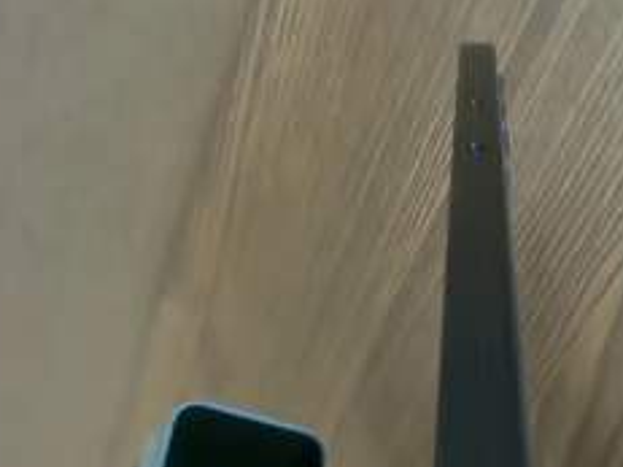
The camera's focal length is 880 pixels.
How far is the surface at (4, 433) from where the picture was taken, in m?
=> ~0.602 m
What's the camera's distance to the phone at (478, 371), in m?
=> ~0.083 m
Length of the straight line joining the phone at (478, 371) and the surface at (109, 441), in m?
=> ~0.619 m
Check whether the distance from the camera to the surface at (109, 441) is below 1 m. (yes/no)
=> yes
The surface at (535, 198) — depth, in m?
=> ~0.355 m
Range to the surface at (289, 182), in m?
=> ~0.478 m
